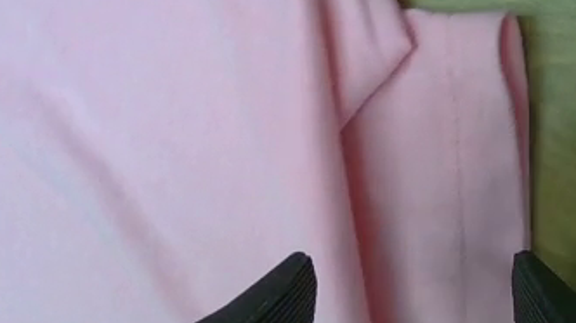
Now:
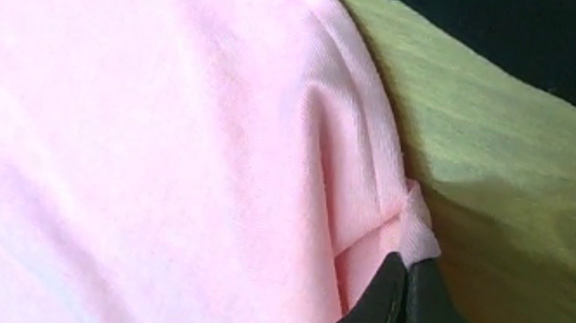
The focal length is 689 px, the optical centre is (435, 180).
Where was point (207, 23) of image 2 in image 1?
out of view
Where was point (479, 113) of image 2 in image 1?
out of view
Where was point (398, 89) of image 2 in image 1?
out of view
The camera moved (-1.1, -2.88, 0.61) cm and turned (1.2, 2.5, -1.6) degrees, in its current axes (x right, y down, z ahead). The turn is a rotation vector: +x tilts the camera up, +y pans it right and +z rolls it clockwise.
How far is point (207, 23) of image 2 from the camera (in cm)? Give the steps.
Same point in image 1: out of view, so can't triangulate
Depth ≈ 18.3 cm
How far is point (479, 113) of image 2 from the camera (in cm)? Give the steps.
Same point in image 1: out of view, so can't triangulate
Depth ≈ 15.5 cm
